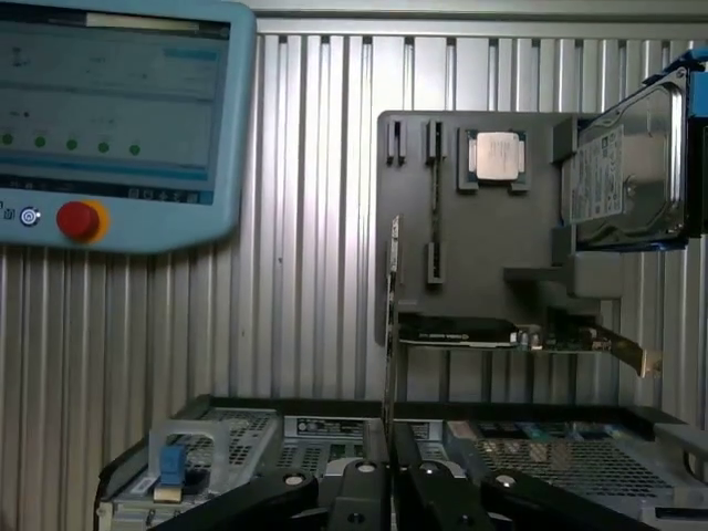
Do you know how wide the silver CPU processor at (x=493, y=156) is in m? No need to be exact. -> Roughly 0.05 m
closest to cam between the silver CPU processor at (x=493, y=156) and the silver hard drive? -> The silver hard drive
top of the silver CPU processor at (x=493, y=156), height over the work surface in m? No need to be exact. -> Roughly 0.02 m
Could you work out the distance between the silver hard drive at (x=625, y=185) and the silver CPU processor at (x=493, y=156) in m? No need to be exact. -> Roughly 0.12 m
